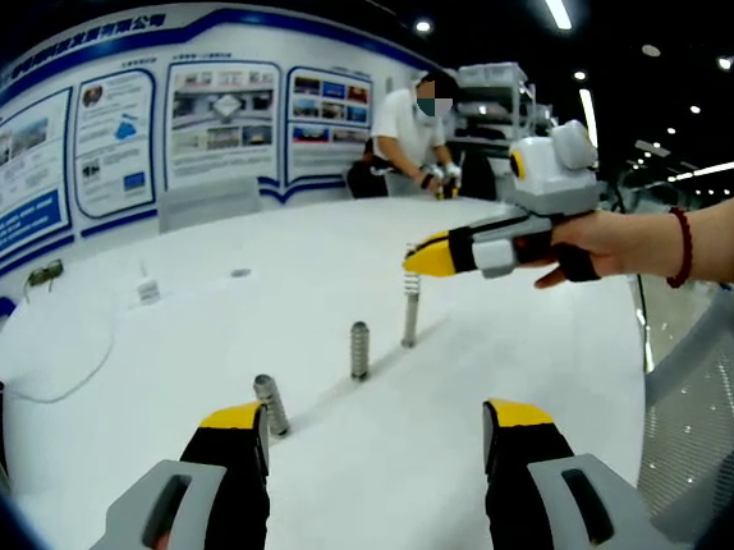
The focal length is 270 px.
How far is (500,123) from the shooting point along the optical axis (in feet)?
10.10

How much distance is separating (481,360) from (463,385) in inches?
1.80

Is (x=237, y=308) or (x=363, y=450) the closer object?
(x=363, y=450)

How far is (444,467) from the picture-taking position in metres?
0.15

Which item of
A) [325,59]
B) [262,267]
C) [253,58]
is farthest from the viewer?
[325,59]

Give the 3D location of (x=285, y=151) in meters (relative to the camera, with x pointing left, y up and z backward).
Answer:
(0.699, 1.061, -2.087)

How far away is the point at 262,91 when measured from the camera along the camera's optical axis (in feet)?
5.64

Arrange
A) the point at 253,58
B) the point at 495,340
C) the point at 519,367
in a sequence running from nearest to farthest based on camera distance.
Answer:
1. the point at 519,367
2. the point at 495,340
3. the point at 253,58

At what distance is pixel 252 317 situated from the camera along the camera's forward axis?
0.32 m

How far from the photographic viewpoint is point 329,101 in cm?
214.9

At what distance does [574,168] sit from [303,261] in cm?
45.6

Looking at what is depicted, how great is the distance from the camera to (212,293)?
374 mm

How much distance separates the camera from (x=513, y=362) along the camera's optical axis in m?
0.25

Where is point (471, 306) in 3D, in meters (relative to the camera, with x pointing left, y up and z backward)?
(-0.146, -0.044, -0.360)

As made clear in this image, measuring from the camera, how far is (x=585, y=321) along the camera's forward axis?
308 mm

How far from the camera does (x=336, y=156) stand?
8.015 feet

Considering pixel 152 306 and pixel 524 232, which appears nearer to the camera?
pixel 524 232

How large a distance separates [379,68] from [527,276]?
2926mm

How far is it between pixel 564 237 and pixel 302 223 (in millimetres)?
756

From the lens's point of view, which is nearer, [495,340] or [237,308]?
[495,340]

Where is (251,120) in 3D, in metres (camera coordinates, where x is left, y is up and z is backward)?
(0.928, 1.234, -1.775)

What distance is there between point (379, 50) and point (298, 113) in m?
1.30

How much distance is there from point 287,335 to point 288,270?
0.20m
